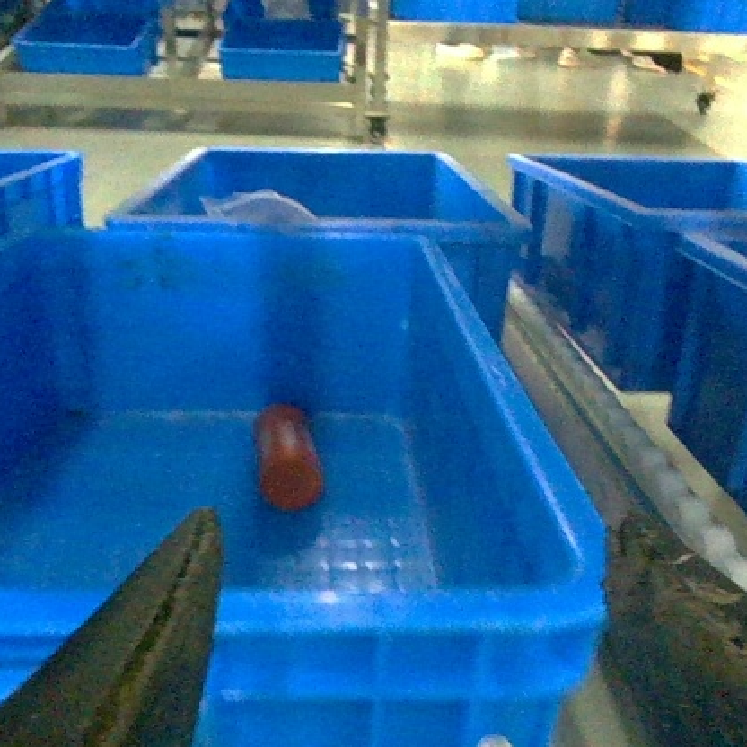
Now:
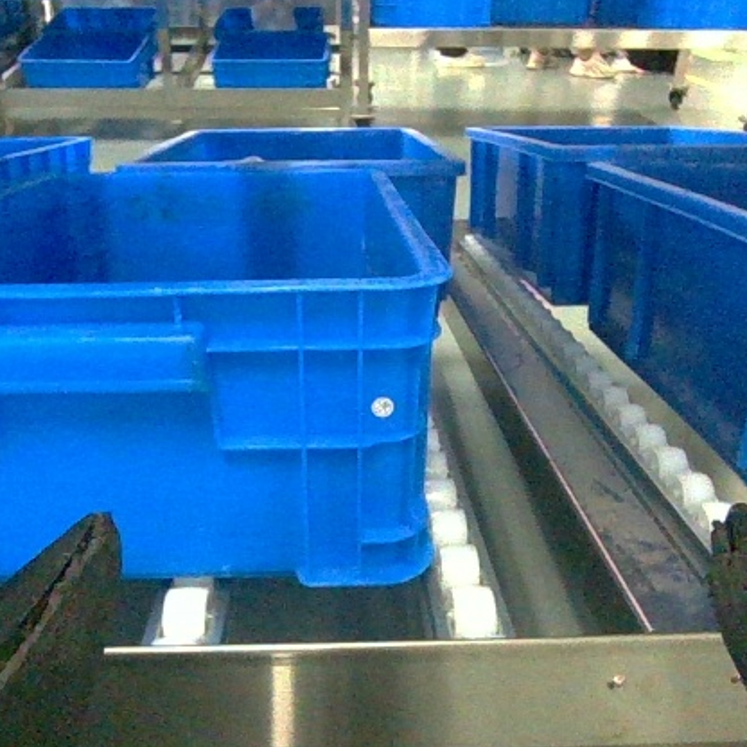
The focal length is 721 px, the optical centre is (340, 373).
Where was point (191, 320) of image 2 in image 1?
hidden
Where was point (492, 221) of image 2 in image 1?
[537, 260]
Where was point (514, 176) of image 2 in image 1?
[571, 221]
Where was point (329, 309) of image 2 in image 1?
[432, 649]
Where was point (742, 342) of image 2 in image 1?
out of view
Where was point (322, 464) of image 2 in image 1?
out of view
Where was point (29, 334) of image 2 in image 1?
out of view
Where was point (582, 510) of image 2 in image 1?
out of view
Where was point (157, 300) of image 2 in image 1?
hidden
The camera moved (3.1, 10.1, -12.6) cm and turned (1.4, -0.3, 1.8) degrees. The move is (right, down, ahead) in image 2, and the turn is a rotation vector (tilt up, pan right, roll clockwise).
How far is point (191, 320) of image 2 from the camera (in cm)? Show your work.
Same point in image 1: hidden, so can't triangulate
Depth by eye ≈ 30.6 cm
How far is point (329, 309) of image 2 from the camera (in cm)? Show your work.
Same point in image 1: (432, 649)
Lens distortion: small
Corrected for the turn = (432, 649) rotated by (-1.4, 0.3, -1.8) degrees = (446, 666)
Parallax in y = 666 − 309 = 357 px
Pixels from centre = 666 − 373 = 293 px
Depth = (focal length × move down − pixels from centre × move ahead) / parallax = (721 × 10.1 − 293 × (-12.6)) / 357 = (7282.1 − (-3691.8)) / 357 = 10973.9 / 357 = 30.7 cm
